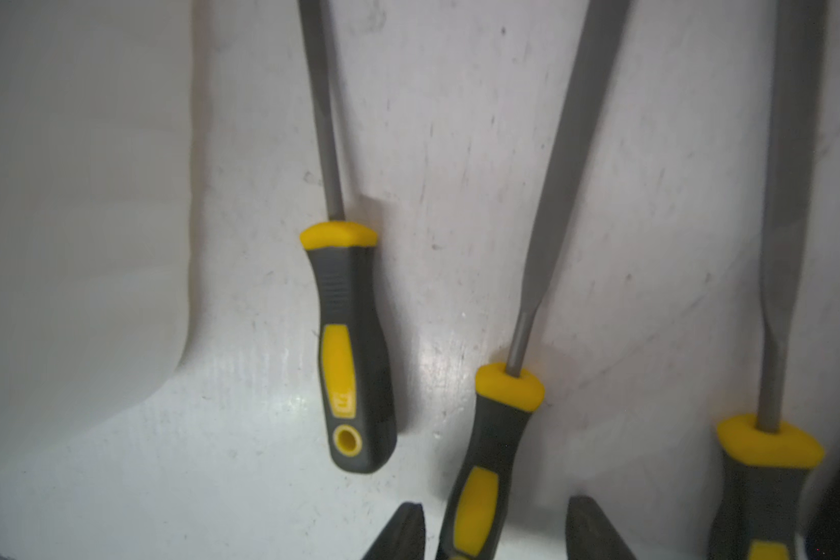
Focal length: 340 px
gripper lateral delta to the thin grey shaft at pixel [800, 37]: 2.4 in to the right
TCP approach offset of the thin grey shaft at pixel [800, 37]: 0.5 in
